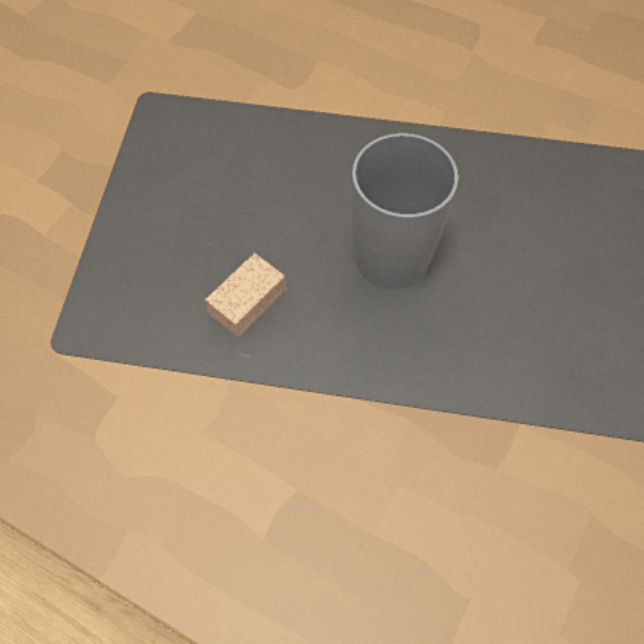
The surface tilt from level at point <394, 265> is 86°.
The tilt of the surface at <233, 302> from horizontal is 0°.
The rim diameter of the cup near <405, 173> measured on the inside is 7.1 cm.
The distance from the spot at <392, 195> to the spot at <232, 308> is 16.0 cm.
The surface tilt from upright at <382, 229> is 1°.
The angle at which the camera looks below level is 63°.
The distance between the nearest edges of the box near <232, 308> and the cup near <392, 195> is 6.0 cm.
